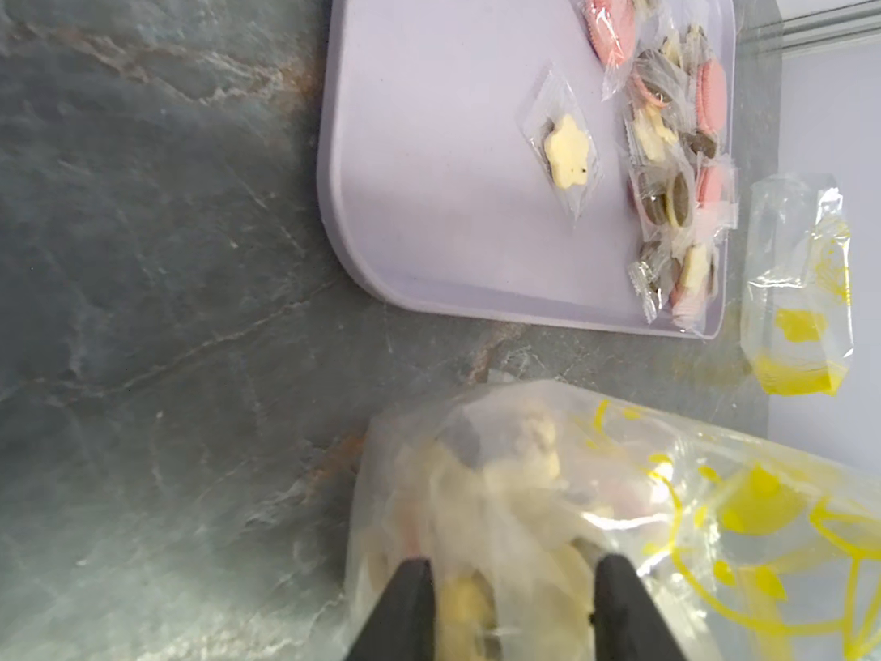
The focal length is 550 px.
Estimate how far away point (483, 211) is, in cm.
20.5
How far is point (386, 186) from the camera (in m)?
0.165
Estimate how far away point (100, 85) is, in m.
0.110
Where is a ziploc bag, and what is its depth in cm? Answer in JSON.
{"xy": [797, 309], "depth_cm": 51.7}
